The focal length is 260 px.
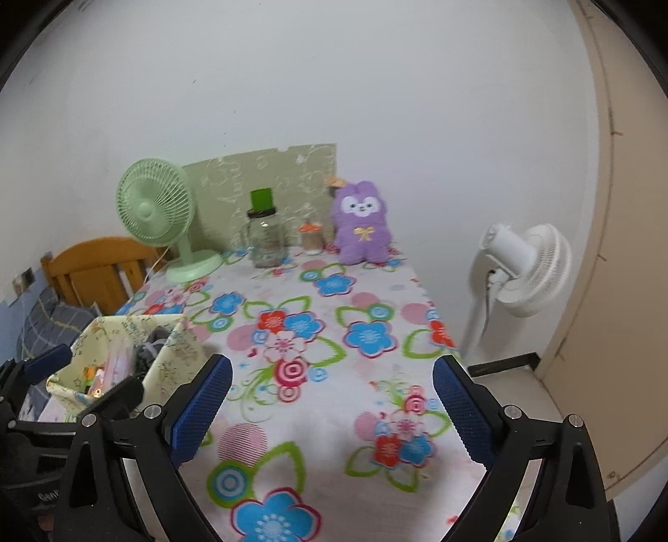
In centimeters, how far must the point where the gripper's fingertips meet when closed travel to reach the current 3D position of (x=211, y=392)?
6.5

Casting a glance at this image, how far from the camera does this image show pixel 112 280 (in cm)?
73.4

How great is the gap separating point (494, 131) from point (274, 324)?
2.582 feet

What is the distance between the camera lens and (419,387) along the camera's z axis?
28.9 cm

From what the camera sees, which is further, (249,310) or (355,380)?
(249,310)

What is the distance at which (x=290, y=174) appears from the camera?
2.075 feet

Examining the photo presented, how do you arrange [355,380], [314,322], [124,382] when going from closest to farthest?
[124,382] → [355,380] → [314,322]

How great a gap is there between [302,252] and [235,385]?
17.30 inches

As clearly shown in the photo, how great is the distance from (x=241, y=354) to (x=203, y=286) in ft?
0.901

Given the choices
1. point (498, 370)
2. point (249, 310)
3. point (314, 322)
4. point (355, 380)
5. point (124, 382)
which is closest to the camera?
point (124, 382)

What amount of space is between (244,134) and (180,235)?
31.4 cm

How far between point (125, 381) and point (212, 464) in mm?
172

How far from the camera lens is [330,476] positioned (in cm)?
20.0

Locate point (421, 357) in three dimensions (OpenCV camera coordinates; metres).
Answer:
(0.123, 0.100, 0.332)

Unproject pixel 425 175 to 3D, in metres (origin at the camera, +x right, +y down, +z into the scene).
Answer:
(0.259, -0.306, 0.631)

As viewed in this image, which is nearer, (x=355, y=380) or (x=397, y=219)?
(x=355, y=380)

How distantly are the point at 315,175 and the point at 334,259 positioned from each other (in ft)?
0.770

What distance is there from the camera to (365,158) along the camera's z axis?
2.011ft

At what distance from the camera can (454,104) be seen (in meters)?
0.518

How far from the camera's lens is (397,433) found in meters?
0.237

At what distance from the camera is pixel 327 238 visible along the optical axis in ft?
2.356

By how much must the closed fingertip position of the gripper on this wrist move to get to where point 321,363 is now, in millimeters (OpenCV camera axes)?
(-16, 69, 210)

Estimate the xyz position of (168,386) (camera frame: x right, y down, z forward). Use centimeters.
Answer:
(-17.3, 10.6, 21.6)

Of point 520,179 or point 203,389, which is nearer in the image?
point 203,389

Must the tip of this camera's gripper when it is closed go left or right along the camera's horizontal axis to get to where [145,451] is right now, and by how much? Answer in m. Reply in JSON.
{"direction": "left", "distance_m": 0.053}

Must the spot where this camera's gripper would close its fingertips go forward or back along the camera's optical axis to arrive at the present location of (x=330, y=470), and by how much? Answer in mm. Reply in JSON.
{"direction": "forward", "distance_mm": 77}

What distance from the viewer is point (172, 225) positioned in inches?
18.92
